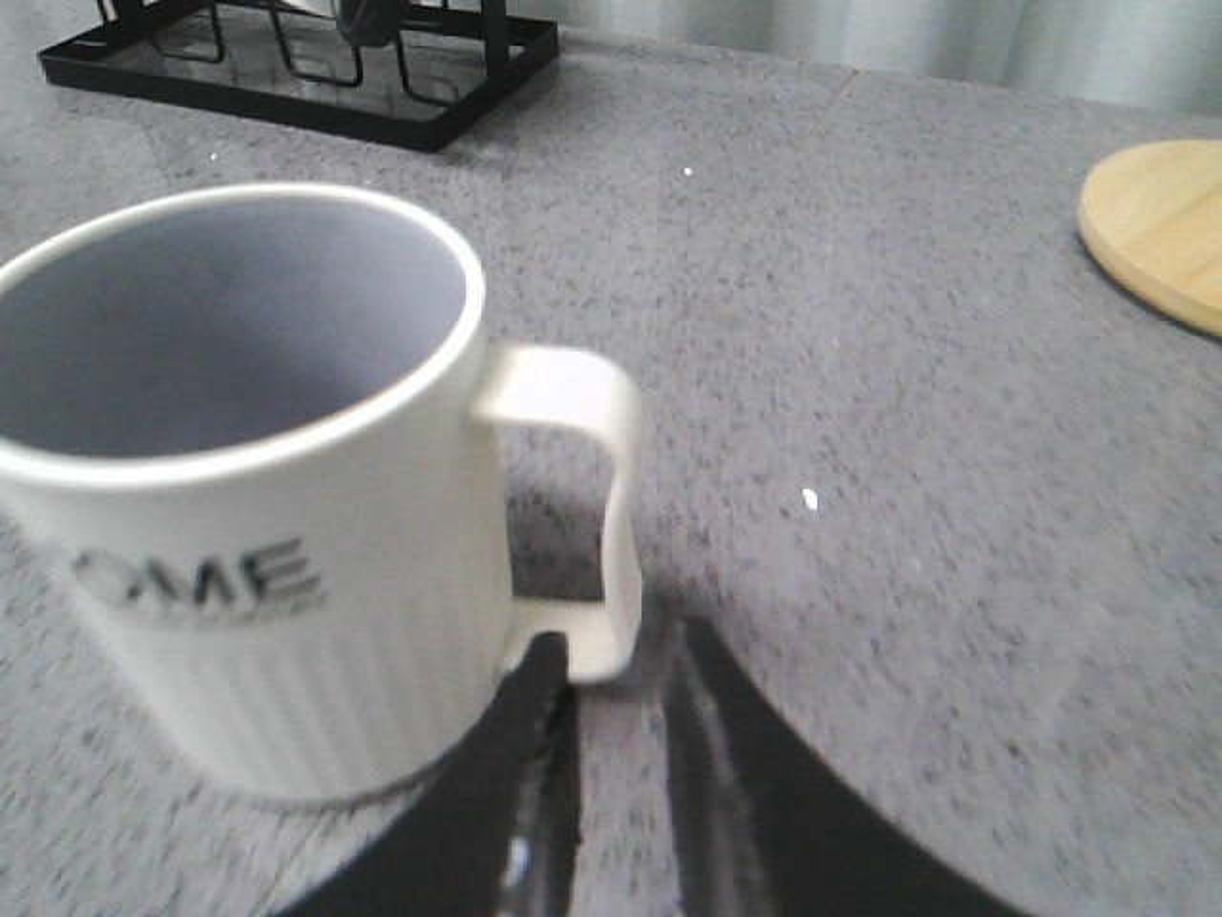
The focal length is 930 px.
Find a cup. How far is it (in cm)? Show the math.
Location: (291, 300)
Edge pixels: (320, 186), (320, 799)
Apparent size = 799 - 186 = 613 px
Actual size ≈ 11.0 cm
Depth = focal length × actual size / apparent size = 930 × 11.0 / 613 = 16.7 cm
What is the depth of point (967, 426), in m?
0.26
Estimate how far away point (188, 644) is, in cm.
13.2
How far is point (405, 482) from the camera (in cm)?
12.5
